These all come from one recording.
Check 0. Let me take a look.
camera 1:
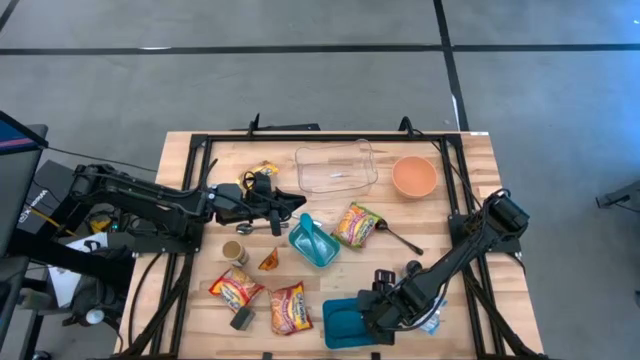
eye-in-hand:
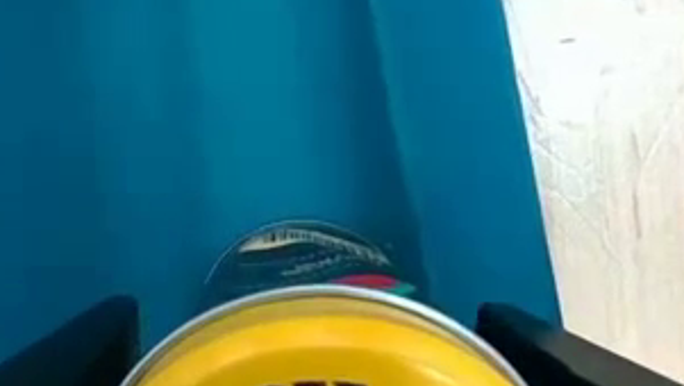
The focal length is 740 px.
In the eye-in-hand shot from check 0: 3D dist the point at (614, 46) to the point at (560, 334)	10.0 centimeters
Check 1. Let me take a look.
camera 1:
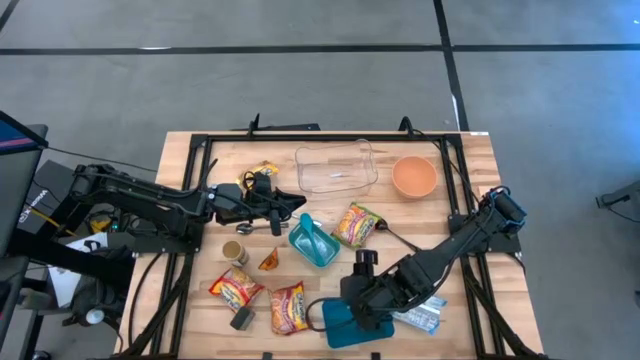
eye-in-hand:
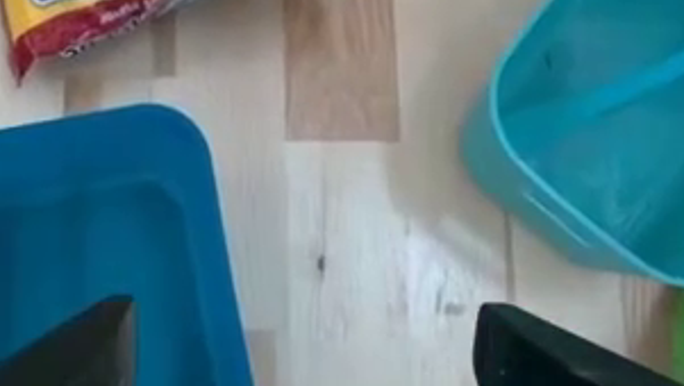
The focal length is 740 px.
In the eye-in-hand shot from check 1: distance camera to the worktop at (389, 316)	29.1 centimeters
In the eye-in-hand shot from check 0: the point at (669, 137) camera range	17.5 centimeters
